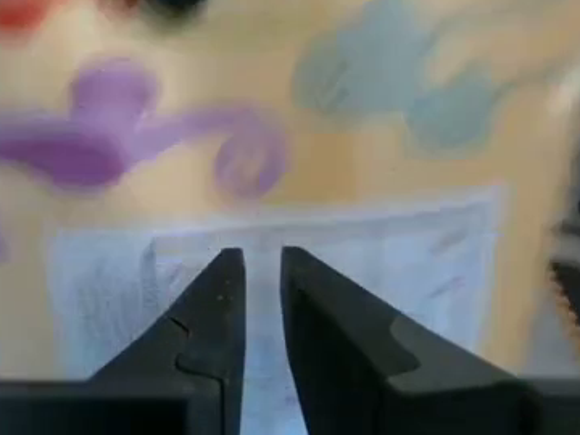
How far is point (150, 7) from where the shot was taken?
11.0cm

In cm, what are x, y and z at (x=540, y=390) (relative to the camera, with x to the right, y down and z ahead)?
(1.7, 1.2, 4.0)

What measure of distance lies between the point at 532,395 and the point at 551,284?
8.012 feet

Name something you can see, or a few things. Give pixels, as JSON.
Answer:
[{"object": "yellow box panel", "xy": [224, 113]}]

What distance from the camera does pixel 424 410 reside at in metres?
0.055

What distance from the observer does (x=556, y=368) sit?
1.949m

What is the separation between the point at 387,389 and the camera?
0.202 ft

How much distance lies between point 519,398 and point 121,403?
0.094ft

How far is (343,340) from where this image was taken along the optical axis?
72 millimetres

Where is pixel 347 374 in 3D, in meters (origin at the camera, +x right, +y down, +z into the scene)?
(0.007, 0.021, 0.072)

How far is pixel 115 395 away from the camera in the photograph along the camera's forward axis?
0.033m

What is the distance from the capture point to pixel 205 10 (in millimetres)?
114

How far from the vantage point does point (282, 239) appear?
13.6 centimetres
